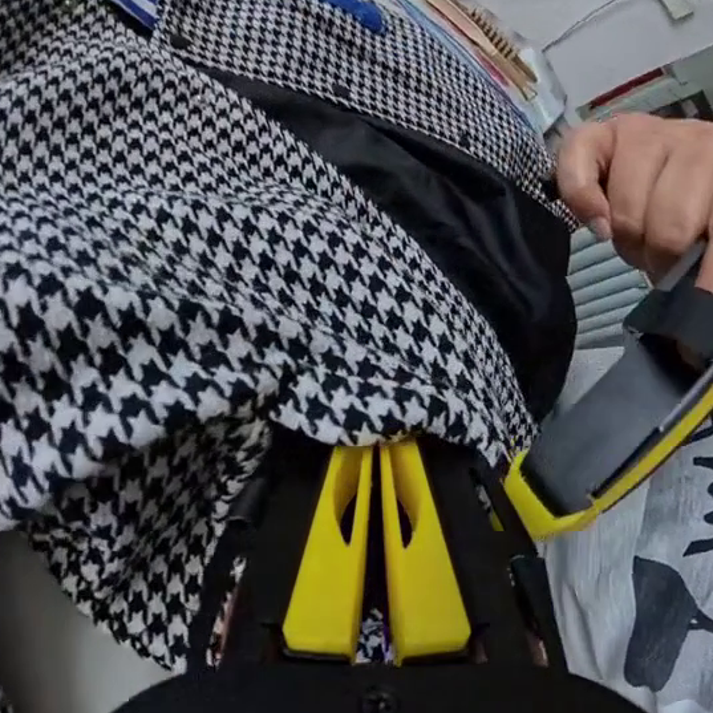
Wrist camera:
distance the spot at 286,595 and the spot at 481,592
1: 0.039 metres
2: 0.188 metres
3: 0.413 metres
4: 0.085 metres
1
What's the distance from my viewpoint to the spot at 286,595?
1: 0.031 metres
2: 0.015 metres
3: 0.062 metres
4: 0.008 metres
3
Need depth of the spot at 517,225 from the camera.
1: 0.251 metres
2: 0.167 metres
1
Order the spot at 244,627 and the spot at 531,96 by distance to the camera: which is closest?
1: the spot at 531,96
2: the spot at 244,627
2
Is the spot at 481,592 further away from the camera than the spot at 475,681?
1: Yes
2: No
1
